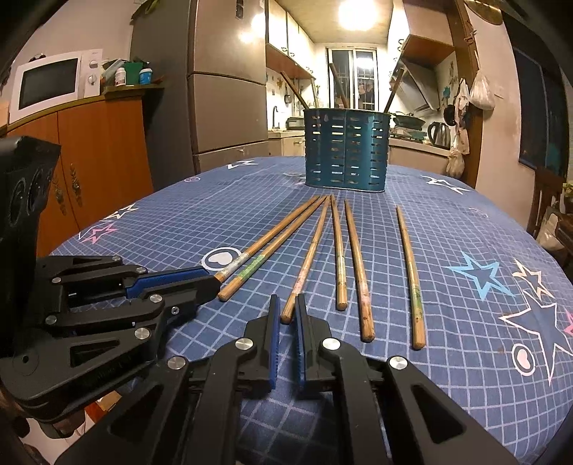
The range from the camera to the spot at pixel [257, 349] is 0.082 metres.
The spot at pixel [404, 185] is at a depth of 0.405 metres.
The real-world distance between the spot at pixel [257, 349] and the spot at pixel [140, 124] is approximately 1.024 metres.
